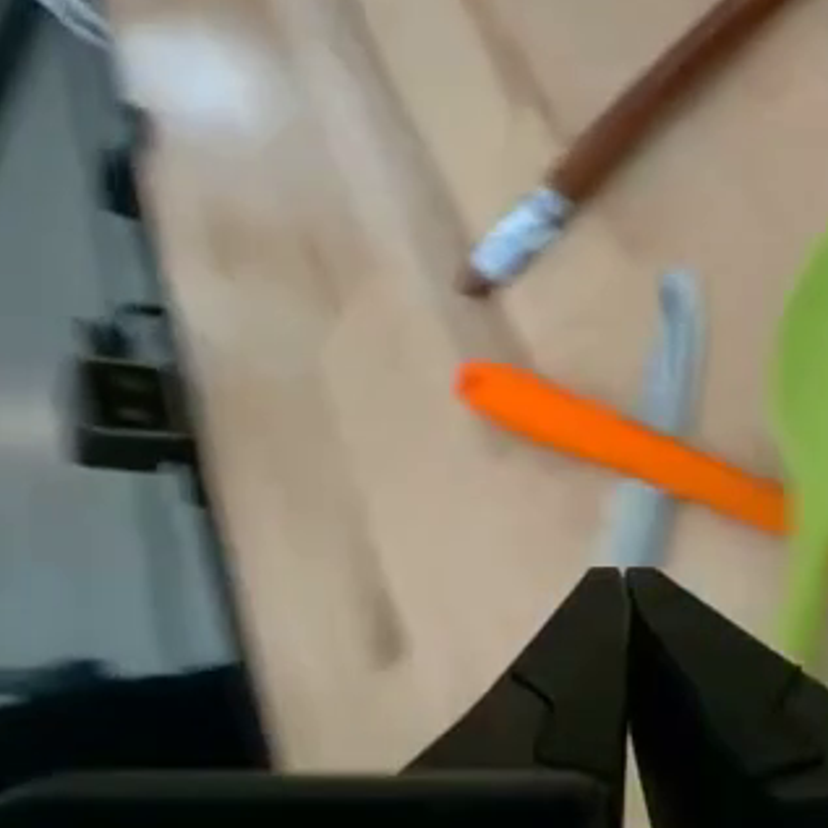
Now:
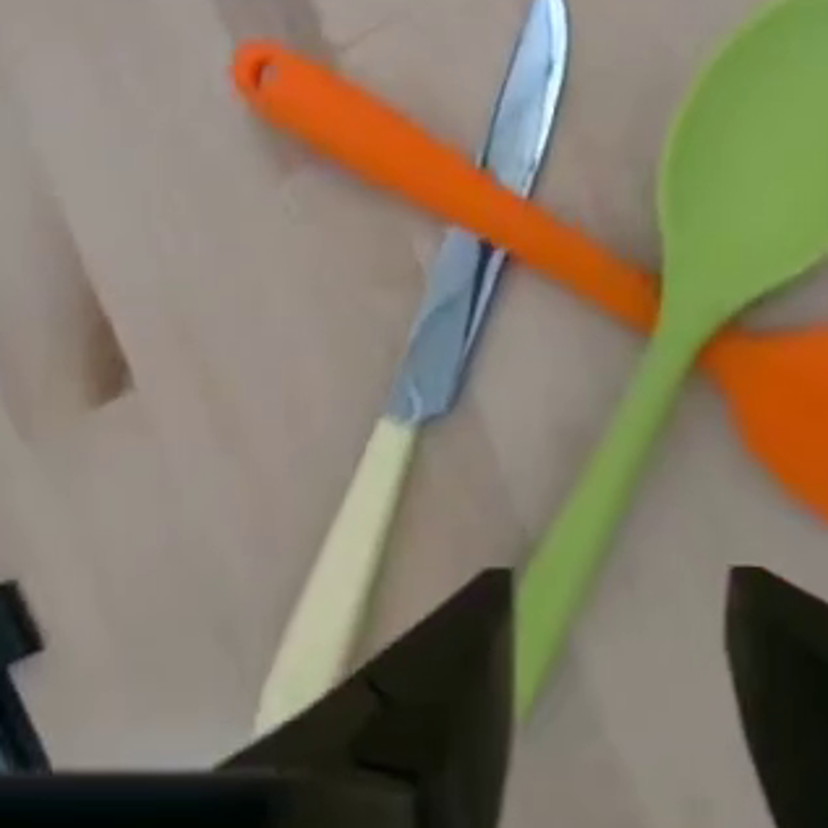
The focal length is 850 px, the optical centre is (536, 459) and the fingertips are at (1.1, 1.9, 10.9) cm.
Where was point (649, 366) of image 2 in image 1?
[794, 571]
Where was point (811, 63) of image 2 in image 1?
out of view
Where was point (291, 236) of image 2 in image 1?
[507, 506]
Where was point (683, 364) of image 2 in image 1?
[825, 563]
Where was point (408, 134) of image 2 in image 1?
[576, 406]
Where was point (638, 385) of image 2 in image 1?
[788, 590]
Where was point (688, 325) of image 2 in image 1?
[824, 525]
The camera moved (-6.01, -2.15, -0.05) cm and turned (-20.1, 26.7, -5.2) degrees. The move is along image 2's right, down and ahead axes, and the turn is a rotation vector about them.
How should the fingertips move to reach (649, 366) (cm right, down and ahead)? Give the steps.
In image 1: (794, 571)
Lens distortion: small
Without the rotation = (794, 571) rotated by (20.1, -26.7, 5.2) degrees = (389, 269)
Disparity in x = 389 - 649 = -260 px
Pixels from centre = 389 - 536 = -147 px
Depth = (focal length × move right - pixels from centre × move ahead) / disparity = (850 × (-6.01) - (-147) × (-0.05)) / (-260) = (-5108.5 - 7.35) / (-260) = -5115.85 / (-260) = 19.7 cm
Right of the camera = (x - centre x) × depth / focal length = (649 - 536) × 19.7 / 850 = 2.6 cm
Down from the camera = (y - centre y) × depth / focal length = (366 - 459) × 19.7 / 850 = -2.2 cm
From the fingertips = (right, down, depth) - fingertips = (2.6, -2.2, 19.7) - (1.1, 1.9, 10.9) = (1.5, -4.1, 8.8) cm
Would the fingertips close on that exact spot? no
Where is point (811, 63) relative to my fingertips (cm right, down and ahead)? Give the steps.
In image 1: out of view, so can't triangulate
Estimated depth ≈ 17.5 cm
Right of the camera = (x - centre x) × depth / focal length = (811 - 536) × 17.5 / 850 = 5.7 cm
Down from the camera = (y - centre y) × depth / focal length = (63 - 459) × 17.5 / 850 = -8.2 cm
From the fingertips = (right, down, depth) - fingertips = (5.7, -8.2, 17.5) - (1.1, 1.9, 10.9) = (4.6, -10.1, 6.6) cm
Would the fingertips close on that exact spot? no
